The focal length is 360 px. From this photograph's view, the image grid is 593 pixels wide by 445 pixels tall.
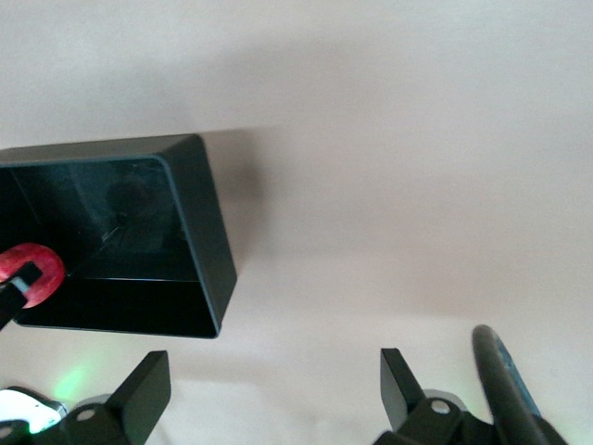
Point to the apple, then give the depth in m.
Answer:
[54,271], 0.479 m

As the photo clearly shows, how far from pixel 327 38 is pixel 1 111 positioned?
1.387 ft

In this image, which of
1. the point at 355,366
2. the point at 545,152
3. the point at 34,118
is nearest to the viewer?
the point at 545,152

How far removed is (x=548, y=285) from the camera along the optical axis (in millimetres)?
433

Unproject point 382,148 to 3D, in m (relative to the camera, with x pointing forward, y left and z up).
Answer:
(0.390, -0.091, 0.082)

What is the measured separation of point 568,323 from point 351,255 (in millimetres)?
290

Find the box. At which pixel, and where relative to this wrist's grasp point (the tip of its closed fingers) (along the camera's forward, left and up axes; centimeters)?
(199, 233), offset (21.8, 9.5, 5.0)

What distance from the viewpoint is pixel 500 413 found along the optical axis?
9.6 centimetres

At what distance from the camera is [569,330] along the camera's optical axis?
460mm

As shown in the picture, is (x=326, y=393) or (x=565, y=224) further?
(x=326, y=393)

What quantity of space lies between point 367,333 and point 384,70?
0.361m

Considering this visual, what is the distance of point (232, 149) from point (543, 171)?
33.9cm

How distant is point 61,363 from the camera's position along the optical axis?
2.309 feet

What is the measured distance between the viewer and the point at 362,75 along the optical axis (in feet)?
1.171

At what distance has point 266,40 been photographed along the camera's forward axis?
358 millimetres

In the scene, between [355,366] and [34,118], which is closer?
[34,118]

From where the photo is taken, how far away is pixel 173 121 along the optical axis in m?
0.421

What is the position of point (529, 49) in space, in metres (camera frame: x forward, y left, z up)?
(0.319, -0.207, 0.157)

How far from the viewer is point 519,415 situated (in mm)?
94
